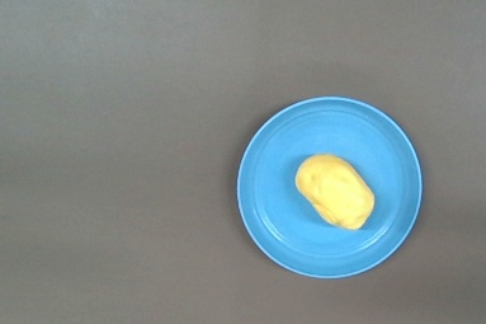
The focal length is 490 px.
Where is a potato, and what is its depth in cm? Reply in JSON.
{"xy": [328, 179], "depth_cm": 49.9}
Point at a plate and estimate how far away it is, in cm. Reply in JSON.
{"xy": [345, 127], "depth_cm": 52.6}
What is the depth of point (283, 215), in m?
0.553
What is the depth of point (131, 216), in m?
0.560
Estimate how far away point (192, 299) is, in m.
0.587
